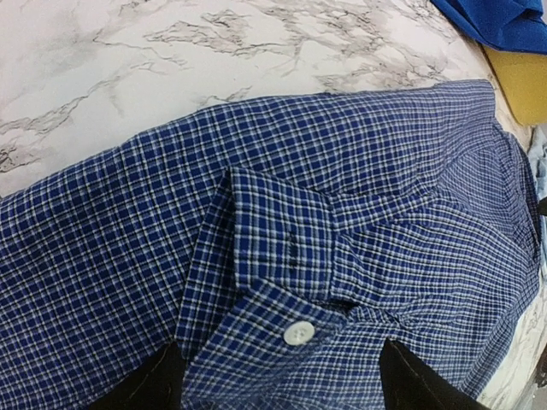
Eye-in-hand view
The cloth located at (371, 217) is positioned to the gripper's right.
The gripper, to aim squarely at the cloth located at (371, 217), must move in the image up.
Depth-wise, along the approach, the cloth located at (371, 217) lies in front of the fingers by 7.7 cm.
